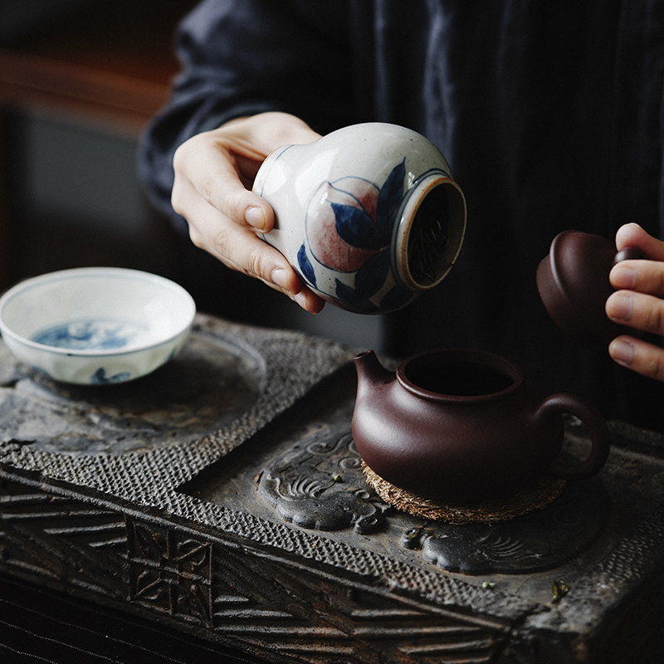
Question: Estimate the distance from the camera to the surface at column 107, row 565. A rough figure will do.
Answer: Roughly 774 millimeters from the viewpoint.

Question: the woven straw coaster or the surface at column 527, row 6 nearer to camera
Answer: I'd say the woven straw coaster.

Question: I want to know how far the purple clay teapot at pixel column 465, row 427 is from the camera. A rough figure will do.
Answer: Looks like 716 millimeters.

